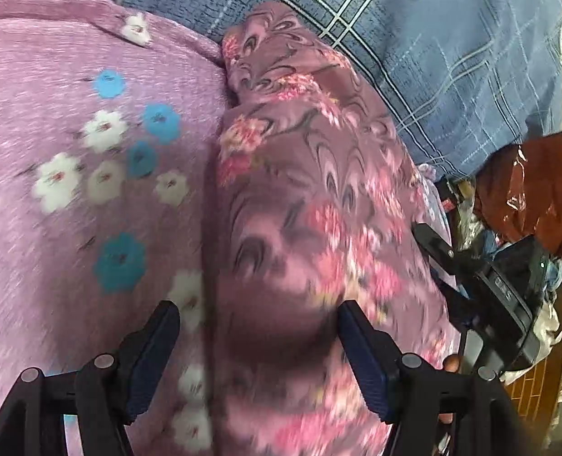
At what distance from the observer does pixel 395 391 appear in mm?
66

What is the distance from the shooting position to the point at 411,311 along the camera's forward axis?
149mm

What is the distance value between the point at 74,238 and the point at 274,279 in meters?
0.09

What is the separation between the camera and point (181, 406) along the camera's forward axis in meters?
0.11

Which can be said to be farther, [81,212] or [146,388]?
[81,212]

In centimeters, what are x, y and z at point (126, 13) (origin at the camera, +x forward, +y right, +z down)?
(11.1, -8.9, -13.0)

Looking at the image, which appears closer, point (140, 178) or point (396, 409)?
point (396, 409)

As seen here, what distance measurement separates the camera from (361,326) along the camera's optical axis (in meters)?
0.09

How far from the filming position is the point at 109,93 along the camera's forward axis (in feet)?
0.39

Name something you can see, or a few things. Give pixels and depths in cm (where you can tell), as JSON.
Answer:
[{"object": "purple flowered blanket", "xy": [44, 207], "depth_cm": 9.1}, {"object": "red-brown bag", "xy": [535, 193]}]

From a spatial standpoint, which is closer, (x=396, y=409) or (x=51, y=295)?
(x=396, y=409)

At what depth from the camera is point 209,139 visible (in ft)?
0.51

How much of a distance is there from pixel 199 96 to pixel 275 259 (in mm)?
118

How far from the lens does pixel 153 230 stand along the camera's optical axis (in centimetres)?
12.6

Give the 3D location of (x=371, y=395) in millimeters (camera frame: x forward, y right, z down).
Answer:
(75, 30, 53)

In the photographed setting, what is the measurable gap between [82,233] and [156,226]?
0.123ft

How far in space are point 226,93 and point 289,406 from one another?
0.18 meters

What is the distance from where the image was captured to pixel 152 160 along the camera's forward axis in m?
0.13
